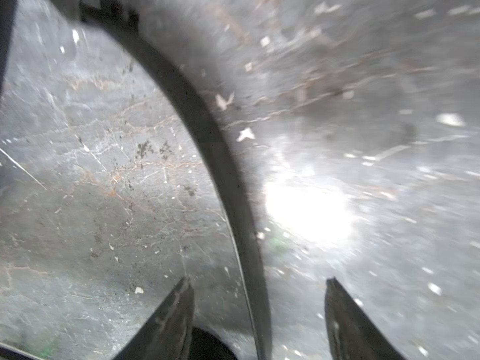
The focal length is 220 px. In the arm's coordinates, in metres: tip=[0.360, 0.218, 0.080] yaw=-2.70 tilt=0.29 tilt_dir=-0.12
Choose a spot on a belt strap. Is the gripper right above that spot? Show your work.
Belt strap: at (224, 154)
Going straight down, the gripper lands at: (287, 210)
Error right in the picture ≈ -0.044 m
Error up in the picture ≈ 0.035 m
Picture right, in the arm's axes = (cos(yaw), sin(yaw)) = (cos(-2.70), sin(-2.70)) = (-0.904, -0.427)
Picture up, in the arm's axes = (-sin(yaw), cos(yaw)) = (0.427, -0.904)
Move = error right × picture right + error up × picture up = -0.044 × (-0.904, -0.427) + 0.035 × (0.427, -0.904) = (0.055, -0.013) m
Target = tip + move = (0.360, 0.218) + (0.055, -0.013) = (0.415, 0.205) m
Length of the move = √(0.055² + (-0.013)²) = 0.057 m
Lined up (within 0.02 m)? 0.057 ≥ 0.02, so no
